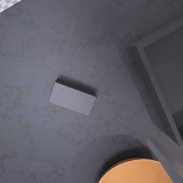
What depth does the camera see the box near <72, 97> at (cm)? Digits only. 22.1
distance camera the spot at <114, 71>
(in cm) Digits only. 25.1
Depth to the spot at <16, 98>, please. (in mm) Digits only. 246
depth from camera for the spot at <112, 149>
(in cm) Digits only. 29.5
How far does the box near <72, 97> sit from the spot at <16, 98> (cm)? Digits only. 10.9
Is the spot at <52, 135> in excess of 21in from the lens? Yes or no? no
